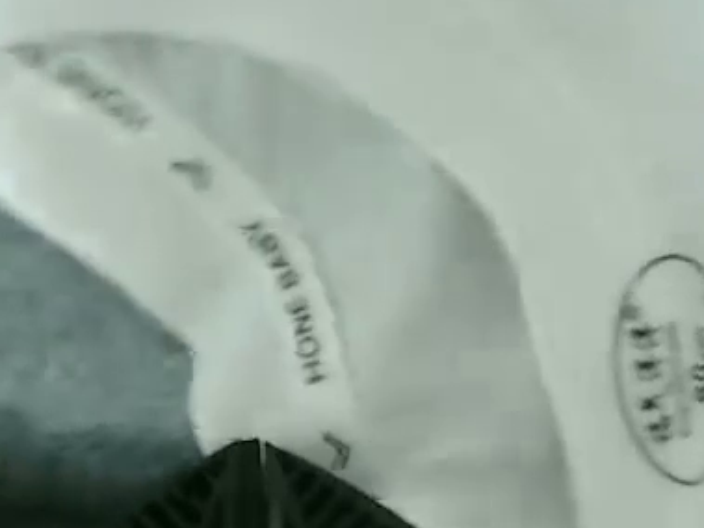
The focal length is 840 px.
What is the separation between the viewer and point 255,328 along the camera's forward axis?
0.128m

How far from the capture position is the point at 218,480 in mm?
117

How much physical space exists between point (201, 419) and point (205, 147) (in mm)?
45

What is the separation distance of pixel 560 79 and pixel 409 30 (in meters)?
0.023

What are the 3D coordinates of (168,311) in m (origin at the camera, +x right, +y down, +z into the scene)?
(-0.029, 0.007, 0.129)

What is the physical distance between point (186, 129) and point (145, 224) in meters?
0.015

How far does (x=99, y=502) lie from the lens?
14.5cm

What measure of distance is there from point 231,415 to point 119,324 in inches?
0.96

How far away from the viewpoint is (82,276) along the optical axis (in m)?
0.133

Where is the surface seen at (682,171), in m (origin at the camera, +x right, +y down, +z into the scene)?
(0.048, -0.013, 0.126)

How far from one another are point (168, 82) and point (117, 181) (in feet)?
0.053

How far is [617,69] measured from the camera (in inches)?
4.82

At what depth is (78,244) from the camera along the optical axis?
0.126 meters

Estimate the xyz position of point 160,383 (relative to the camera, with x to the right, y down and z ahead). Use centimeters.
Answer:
(-3.2, 2.0, 13.9)

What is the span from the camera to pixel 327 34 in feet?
0.385

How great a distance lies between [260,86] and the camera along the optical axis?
0.120m

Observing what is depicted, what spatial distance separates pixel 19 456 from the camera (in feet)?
0.468

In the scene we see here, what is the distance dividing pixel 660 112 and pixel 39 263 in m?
0.097
